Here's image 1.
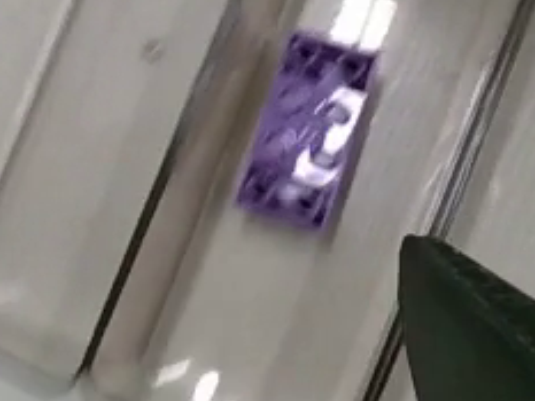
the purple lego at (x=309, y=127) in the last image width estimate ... 33 millimeters
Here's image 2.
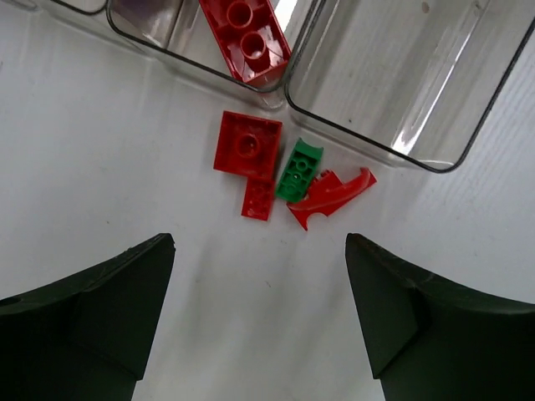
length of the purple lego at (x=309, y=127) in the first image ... 63 millimeters
